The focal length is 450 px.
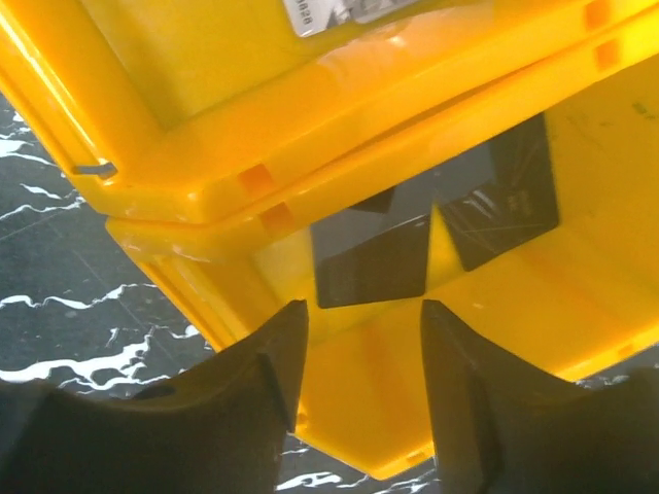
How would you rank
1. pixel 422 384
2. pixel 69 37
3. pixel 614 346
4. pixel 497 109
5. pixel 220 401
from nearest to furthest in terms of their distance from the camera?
1. pixel 220 401
2. pixel 497 109
3. pixel 69 37
4. pixel 614 346
5. pixel 422 384

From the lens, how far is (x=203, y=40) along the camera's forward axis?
0.156 meters

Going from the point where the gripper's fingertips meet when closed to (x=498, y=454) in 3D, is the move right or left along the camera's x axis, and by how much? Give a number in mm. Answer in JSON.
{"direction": "right", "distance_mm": 20}

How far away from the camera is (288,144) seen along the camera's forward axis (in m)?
0.103

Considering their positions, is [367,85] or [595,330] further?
[595,330]

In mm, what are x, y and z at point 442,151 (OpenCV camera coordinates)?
(28, -24, 110)

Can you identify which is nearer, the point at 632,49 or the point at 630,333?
the point at 632,49

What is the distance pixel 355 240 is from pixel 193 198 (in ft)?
0.344

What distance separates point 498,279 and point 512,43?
128 mm

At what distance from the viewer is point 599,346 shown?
15.7cm

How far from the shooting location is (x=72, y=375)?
0.215 m

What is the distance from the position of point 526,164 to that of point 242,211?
0.470ft

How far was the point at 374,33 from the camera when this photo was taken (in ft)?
0.504

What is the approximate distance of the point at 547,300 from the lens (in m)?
0.183

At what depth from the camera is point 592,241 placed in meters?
0.192

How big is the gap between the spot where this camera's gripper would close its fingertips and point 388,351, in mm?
63

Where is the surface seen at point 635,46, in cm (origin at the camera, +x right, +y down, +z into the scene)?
(7.5, -4.9, 10.2)

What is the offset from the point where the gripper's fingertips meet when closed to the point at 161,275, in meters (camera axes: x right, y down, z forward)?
(-0.065, -0.011, 0.000)

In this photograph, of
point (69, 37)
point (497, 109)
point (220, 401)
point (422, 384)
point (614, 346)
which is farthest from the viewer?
point (422, 384)

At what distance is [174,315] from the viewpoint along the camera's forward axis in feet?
0.685

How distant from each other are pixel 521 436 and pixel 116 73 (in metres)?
0.154

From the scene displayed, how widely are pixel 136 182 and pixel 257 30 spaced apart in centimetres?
7.1

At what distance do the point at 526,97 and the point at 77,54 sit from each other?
123 millimetres

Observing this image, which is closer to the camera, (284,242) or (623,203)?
(623,203)

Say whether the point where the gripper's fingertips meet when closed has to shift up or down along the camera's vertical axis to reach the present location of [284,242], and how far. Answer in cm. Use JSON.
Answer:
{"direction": "up", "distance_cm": 2.3}

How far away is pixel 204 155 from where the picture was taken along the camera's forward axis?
11.9 cm

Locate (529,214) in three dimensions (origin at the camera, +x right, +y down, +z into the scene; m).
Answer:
(0.097, -0.016, 0.208)
